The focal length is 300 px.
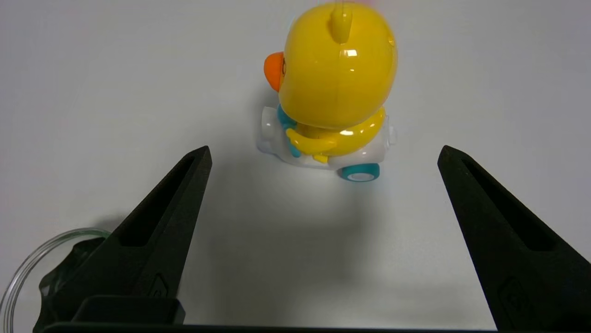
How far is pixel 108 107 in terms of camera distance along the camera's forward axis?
25.2cm

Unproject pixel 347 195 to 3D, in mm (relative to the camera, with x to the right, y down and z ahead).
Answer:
(35, 19, 214)

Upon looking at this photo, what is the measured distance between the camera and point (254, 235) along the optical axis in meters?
0.209

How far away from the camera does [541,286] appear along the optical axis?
0.064m

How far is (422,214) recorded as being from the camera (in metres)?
0.206

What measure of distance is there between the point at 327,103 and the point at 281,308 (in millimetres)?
137

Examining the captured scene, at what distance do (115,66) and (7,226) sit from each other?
0.151 meters

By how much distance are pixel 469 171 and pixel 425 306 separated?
12.5cm

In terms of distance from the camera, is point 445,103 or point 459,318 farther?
point 445,103

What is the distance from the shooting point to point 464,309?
0.185m

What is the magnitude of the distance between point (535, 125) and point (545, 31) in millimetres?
92

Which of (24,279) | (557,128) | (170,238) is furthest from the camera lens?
(557,128)

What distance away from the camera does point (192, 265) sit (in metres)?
0.205

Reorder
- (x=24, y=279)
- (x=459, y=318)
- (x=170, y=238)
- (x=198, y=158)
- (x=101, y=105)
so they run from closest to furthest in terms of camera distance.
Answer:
(x=170, y=238)
(x=198, y=158)
(x=24, y=279)
(x=459, y=318)
(x=101, y=105)

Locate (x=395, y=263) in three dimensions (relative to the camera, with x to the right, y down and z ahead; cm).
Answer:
(6.4, 6.3, 19.6)

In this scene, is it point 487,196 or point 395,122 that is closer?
point 487,196

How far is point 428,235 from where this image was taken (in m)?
0.201

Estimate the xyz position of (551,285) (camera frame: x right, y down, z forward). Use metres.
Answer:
(0.054, 0.025, 0.063)

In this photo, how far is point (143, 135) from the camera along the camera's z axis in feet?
0.790

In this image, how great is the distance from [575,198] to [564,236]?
0.095ft

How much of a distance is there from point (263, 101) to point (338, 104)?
13.0 centimetres

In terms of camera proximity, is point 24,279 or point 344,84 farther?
point 24,279

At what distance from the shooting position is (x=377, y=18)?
0.368ft
